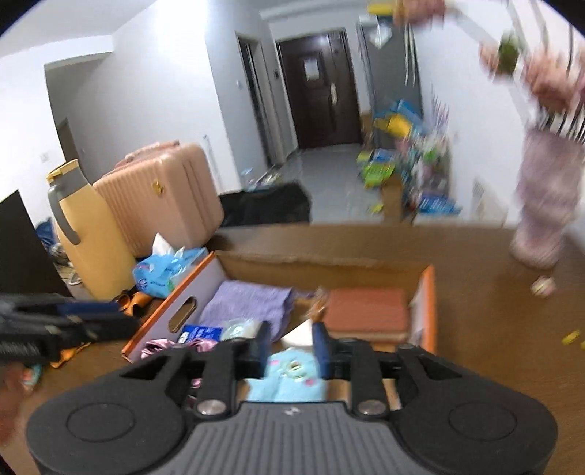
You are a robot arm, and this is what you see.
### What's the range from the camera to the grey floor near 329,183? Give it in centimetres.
297.9 centimetres or so.

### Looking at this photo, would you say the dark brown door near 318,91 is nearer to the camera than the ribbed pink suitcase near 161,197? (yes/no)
No

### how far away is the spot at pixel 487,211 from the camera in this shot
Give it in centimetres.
The spot at pixel 487,211 sits about 100.1 centimetres away.

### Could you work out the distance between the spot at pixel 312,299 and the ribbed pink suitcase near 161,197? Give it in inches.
~14.0 inches

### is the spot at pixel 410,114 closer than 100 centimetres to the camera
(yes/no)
No

